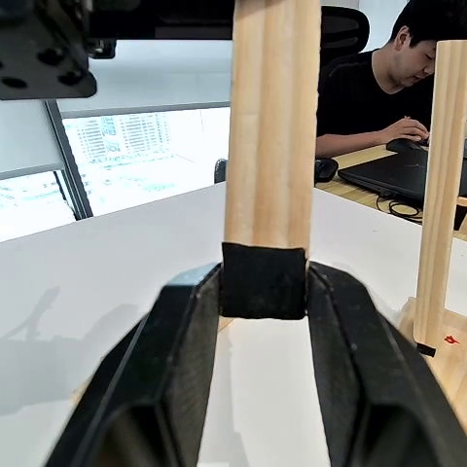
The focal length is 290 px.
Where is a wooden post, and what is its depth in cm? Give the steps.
Location: (450, 102)
Edges: (428, 352), (455, 41)
Span in the image = √((455 − 428)² + (352 − 41)²) = 312 px
Real span ≈ 21.3 cm
Distance from the camera = focal length × real span / span in the image = 290 × 21.3 / 312 = 19.8 cm
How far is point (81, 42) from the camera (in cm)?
9.3
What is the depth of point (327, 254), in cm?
39.8
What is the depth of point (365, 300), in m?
0.07
